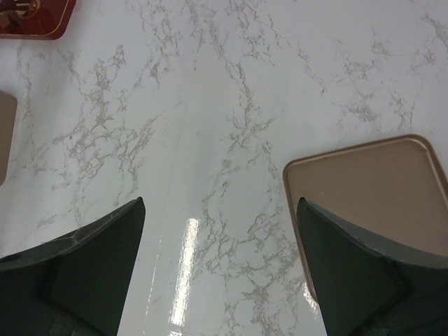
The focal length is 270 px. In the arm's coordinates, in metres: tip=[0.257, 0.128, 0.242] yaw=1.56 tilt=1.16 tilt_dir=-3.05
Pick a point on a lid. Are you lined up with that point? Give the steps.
Lid: at (371, 189)
Where the gripper would land if it went straight down: (260, 231)
Error right in the image ≈ 0.143 m
Error up in the image ≈ 0.049 m
Image right, in the arm's axes = (cos(yaw), sin(yaw)) = (cos(1.56), sin(1.56)) = (0.011, 1.000)
Image up, in the arm's axes = (-sin(yaw), cos(yaw)) = (-1.000, 0.011)
Move = error right * image right + error up * image up = 0.143 * (0.011, 1.000) + 0.049 * (-1.000, 0.011) = (-0.047, 0.144) m
Goal = tip + move = (0.257, 0.128) + (-0.047, 0.144) = (0.210, 0.272) m
Length of the move = sqrt((-0.047)^2 + 0.144^2) = 0.151 m
Lined up (within 0.02 m)? 0.151 >= 0.02, so no
